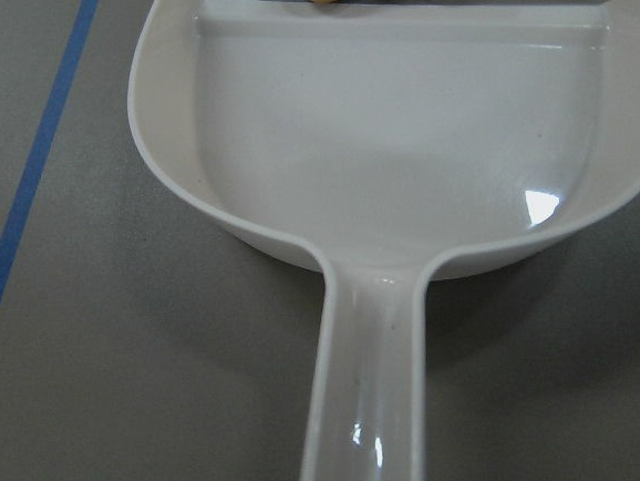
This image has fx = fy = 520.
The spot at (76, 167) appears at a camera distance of 26.0 cm.
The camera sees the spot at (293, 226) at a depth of 23.6 cm.
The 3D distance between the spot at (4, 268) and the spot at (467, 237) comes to 21.5 cm.
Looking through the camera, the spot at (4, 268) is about 24.5 cm away.
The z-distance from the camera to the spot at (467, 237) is 22.6 cm.
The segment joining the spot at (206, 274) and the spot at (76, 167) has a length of 9.1 cm.
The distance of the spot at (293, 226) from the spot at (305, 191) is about 1.9 cm.
